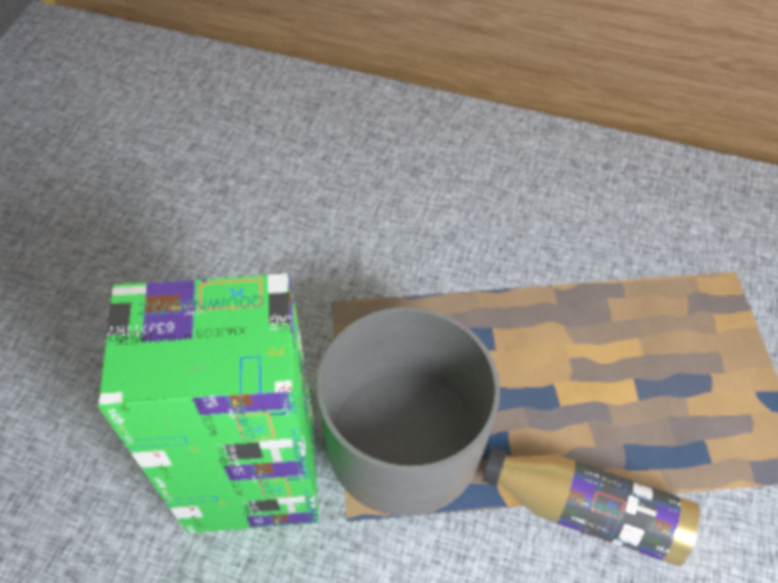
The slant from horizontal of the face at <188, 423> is 90 degrees.
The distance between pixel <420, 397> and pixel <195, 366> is 31cm.
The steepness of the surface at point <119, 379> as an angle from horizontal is 0 degrees.
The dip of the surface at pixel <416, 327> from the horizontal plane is 89 degrees.
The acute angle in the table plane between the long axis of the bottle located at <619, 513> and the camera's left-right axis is 20 degrees.
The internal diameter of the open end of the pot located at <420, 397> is 14cm.
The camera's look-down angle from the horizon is 56 degrees.
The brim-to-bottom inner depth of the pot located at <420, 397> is 11cm.
